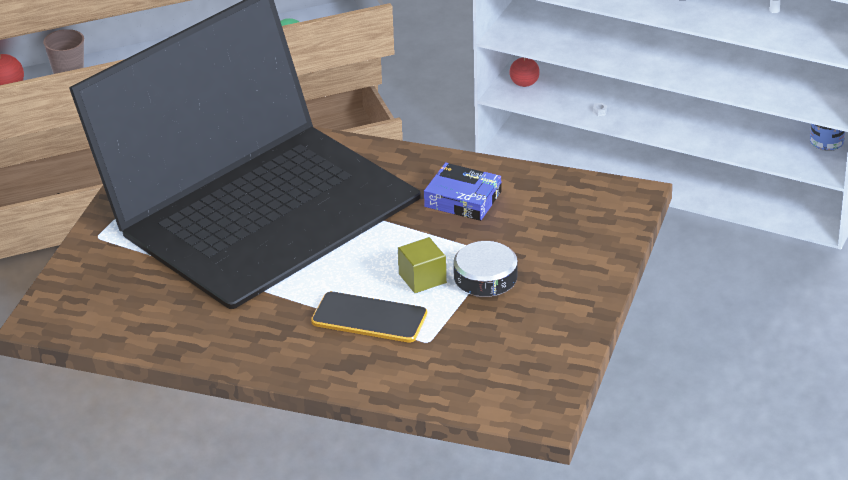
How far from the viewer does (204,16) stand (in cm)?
439.9

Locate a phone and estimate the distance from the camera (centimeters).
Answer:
(369, 316), 300.7 centimeters

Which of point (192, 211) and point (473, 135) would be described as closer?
point (192, 211)

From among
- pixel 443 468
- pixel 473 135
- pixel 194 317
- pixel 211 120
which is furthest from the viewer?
pixel 473 135

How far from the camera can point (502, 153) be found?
469.0 cm

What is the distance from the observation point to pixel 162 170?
3194mm

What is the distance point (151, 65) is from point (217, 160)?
177 millimetres

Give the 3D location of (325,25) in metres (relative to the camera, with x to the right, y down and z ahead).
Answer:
(-0.182, -0.396, 4.237)

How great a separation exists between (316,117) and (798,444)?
1.216 metres

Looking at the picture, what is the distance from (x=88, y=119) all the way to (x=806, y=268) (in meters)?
1.746

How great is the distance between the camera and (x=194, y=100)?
3.214 meters

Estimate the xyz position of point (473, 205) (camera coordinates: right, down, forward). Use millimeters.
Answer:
(68, -48, 3167)

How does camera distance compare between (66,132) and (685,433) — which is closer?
(685,433)

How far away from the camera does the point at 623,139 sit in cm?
471.7

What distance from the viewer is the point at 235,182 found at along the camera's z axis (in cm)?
324.5

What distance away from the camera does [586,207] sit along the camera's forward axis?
319.7cm

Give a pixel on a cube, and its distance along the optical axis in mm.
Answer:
(422, 265), 3031 mm

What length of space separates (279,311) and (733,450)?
4.007 ft

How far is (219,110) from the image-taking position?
324.3 centimetres
